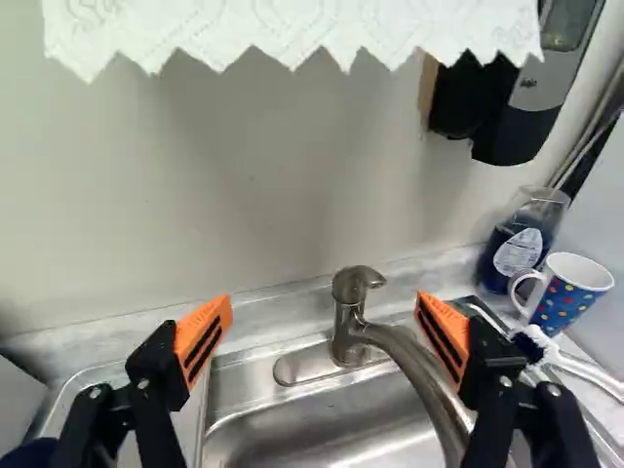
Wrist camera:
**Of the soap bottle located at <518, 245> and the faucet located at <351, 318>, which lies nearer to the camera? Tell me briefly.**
The faucet, it seems.

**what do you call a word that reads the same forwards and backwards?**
it's called a palindrome.

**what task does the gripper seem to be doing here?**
it's working around a kitchen sink, maybe to wash up, but the exact task isn't clear yet.

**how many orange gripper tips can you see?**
there are two orange gripper tips.

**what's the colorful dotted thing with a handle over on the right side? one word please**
mug

